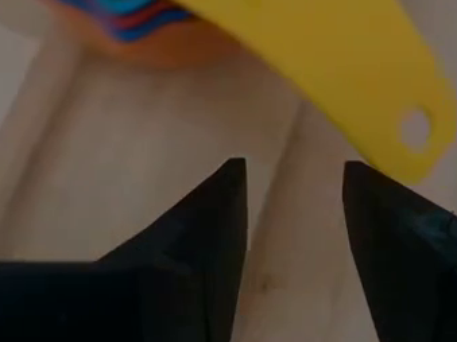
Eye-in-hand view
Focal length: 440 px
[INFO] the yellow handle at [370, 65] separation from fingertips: 3 centimeters
